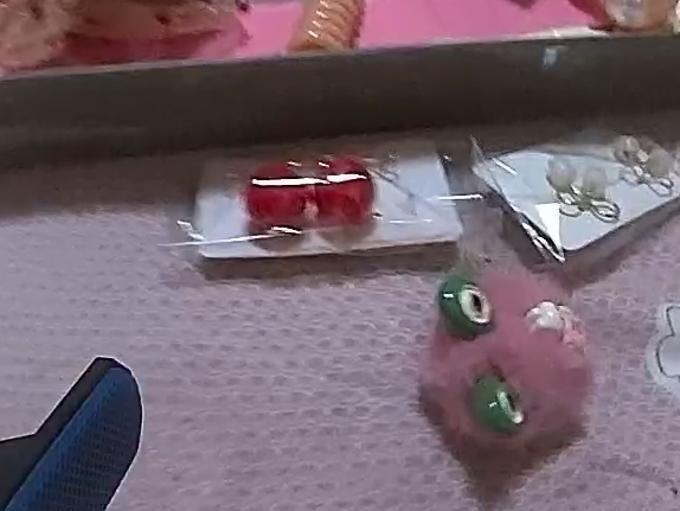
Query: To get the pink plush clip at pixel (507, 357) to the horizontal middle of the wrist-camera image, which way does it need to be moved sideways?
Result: left
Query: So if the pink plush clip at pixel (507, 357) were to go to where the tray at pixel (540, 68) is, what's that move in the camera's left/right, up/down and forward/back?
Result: right: 0.017 m / up: 0.071 m / forward: 0.064 m
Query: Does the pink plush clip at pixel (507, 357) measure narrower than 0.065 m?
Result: yes
